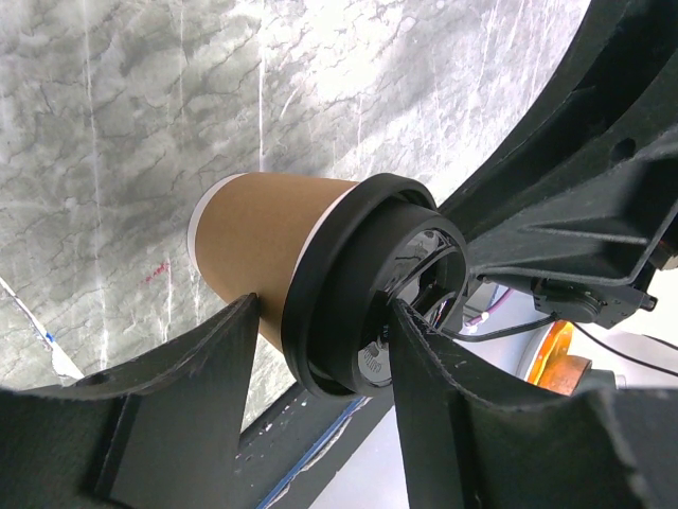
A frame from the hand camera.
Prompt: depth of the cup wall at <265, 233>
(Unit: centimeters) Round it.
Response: 15 centimeters

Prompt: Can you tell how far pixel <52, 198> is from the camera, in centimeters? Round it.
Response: 15 centimeters

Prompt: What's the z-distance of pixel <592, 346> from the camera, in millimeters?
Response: 762 millimeters

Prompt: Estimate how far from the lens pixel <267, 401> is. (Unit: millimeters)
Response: 272 millimeters

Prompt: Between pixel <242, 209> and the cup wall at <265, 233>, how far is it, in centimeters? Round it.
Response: 2 centimeters

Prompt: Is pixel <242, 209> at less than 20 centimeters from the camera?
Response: Yes

